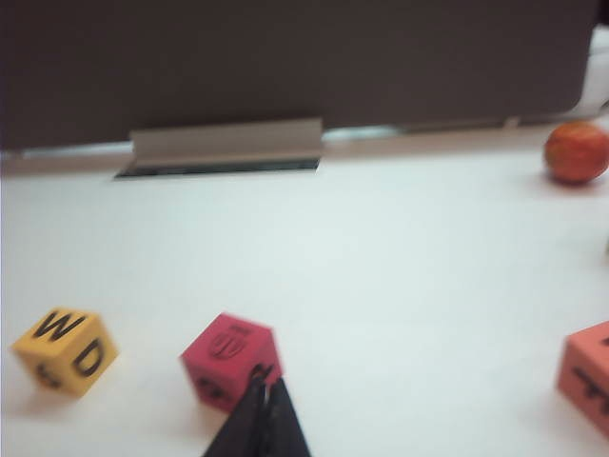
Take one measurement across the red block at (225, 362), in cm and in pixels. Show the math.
Physical size ≈ 6.9 cm
Edge pixels: (193, 383), (271, 332)
Size in the image = √((271 − 193)² + (383 − 332)²) = 93 px
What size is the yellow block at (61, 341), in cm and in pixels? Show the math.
Physical size ≈ 6.9 cm
Edge pixels: (42, 319), (95, 380)
Size in the image = √((95 − 42)² + (380 − 319)²) = 81 px
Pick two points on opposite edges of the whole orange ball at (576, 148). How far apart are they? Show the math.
Physical size ≈ 7.5 cm
Edge pixels: (576, 122), (576, 183)
Size in the image = 183 − 122 = 61 px
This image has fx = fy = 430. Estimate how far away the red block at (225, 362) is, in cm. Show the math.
Distance from the camera = focal length × physical size ÷ size in the image = 430 × 6.9 ÷ 93 = 31.9 cm
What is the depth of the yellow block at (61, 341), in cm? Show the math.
Distance from the camera = focal length × physical size ÷ size in the image = 430 × 6.9 ÷ 81 = 36.6 cm
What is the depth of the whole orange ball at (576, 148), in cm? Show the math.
Distance from the camera = focal length × physical size ÷ size in the image = 430 × 7.5 ÷ 61 = 52.9 cm
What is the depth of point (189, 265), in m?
0.508
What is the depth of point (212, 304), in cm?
44.2
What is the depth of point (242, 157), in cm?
78.6
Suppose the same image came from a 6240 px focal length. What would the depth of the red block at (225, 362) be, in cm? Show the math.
Distance from the camera = focal length × physical size ÷ size in the image = 6240 × 6.9 ÷ 93 = 463.0 cm
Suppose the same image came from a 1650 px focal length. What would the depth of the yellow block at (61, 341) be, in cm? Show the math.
Distance from the camera = focal length × physical size ÷ size in the image = 1650 × 6.9 ÷ 81 = 140.6 cm
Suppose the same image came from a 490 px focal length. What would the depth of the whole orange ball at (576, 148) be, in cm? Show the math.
Distance from the camera = focal length × physical size ÷ size in the image = 490 × 7.5 ÷ 61 = 60.2 cm
